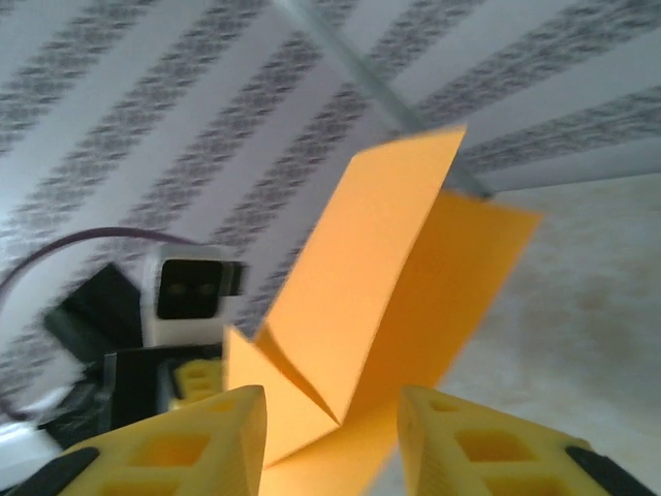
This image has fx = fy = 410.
range to the surface at [79, 101]: 69.9 centimetres
the surface at [79, 101] to the surface at [87, 380] straight line: 58.4 centimetres
the surface at [59, 328] distance from lens: 29.6 centimetres
the surface at [628, 211] camera distance: 51.2 centimetres
distance between the surface at [59, 328] and the surface at [251, 254]: 49.8 centimetres
Euclidean distance the surface at [59, 223] to the surface at [506, 286]: 75.1 centimetres
the surface at [251, 254] vs the surface at [506, 286] closest: the surface at [506, 286]
